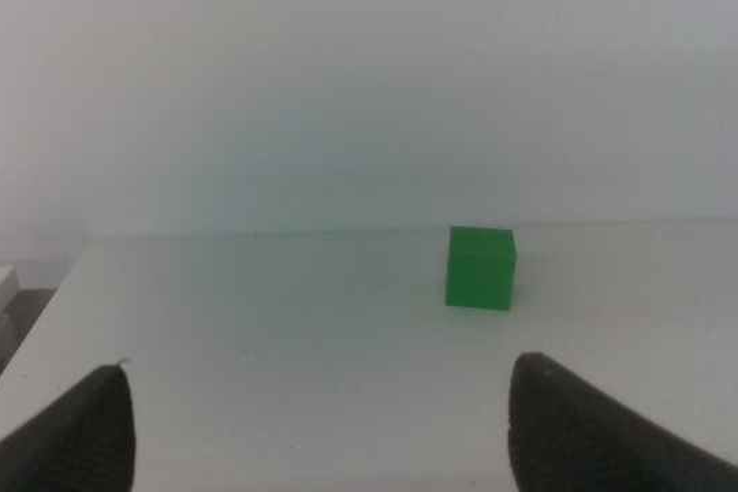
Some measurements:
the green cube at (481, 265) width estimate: 5 centimetres.
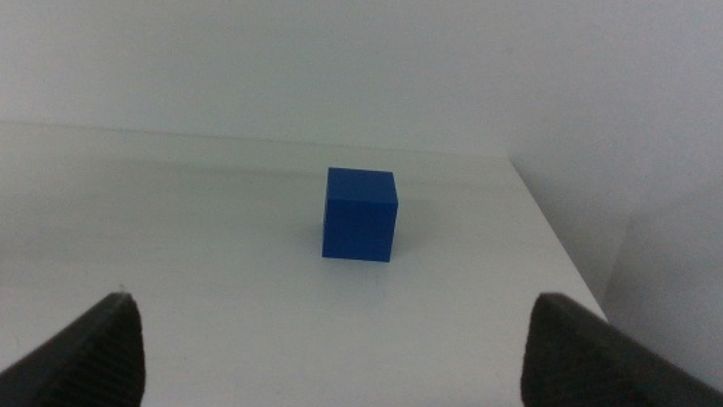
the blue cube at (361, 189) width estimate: 5 centimetres.
